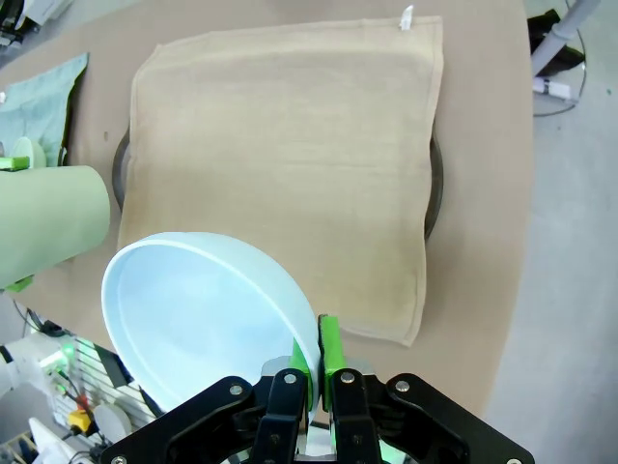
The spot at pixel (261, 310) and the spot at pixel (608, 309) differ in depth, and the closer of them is the spot at pixel (261, 310).
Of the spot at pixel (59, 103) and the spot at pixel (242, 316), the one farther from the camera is the spot at pixel (59, 103).
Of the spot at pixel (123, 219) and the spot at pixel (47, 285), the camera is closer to the spot at pixel (123, 219).
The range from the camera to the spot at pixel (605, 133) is 98.4 cm.
